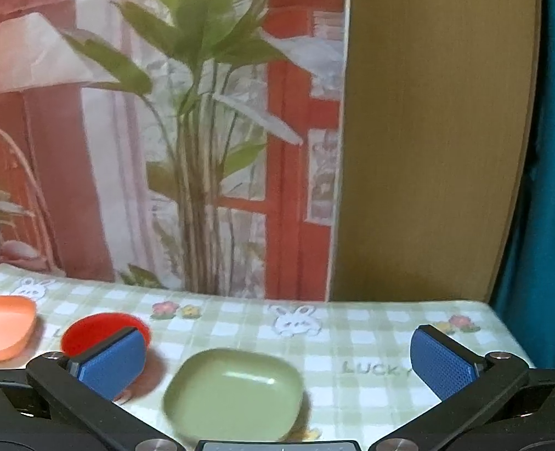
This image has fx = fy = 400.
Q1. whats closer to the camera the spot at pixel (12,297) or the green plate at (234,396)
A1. the green plate at (234,396)

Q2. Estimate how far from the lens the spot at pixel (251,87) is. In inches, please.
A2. 22.7 in

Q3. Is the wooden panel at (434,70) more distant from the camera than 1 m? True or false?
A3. false

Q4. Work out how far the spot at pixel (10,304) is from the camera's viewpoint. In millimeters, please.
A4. 558 mm

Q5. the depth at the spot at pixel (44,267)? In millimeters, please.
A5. 743 mm

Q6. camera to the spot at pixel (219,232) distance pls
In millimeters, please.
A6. 683 mm

